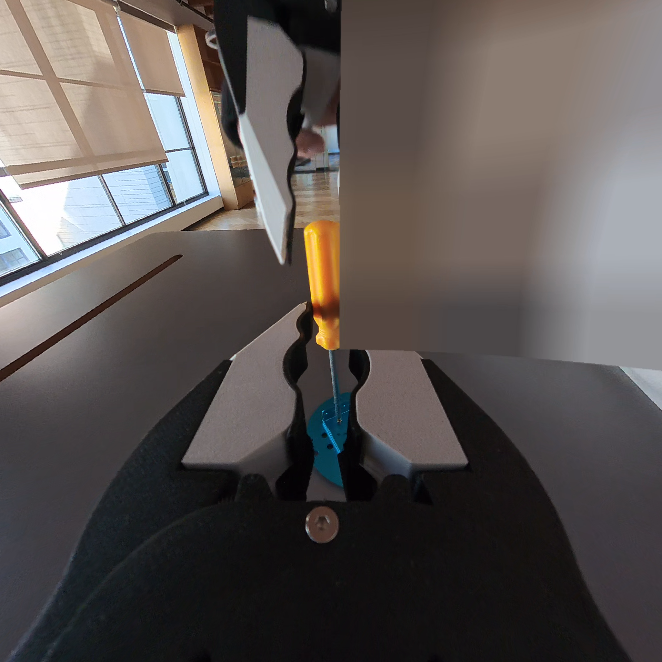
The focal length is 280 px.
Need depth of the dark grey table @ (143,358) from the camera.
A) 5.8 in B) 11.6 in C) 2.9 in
B) 11.6 in
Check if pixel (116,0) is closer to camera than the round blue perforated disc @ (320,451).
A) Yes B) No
B) No
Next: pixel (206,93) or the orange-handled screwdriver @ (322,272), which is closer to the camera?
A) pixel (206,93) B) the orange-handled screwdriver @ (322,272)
B) the orange-handled screwdriver @ (322,272)
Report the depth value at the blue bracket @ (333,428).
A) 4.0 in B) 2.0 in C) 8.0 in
C) 8.0 in
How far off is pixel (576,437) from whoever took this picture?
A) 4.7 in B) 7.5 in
B) 7.5 in
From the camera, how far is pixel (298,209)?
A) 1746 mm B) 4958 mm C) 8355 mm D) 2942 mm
B) 4958 mm
